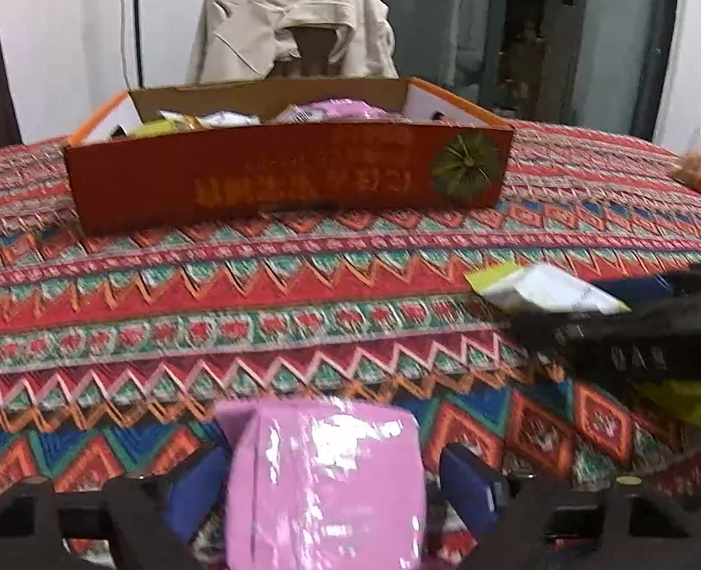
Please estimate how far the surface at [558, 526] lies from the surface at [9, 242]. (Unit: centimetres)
I'd say 38.2 centimetres.

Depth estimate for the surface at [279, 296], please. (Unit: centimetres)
Its depth is about 25.1 centimetres.

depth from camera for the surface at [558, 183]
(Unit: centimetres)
It's 45.1 centimetres away.

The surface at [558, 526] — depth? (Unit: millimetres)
The camera is 84 millimetres from the surface at [558, 526].

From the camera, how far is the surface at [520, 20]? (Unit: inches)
Around 125.7 inches.

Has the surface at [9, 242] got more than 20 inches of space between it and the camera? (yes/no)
No.

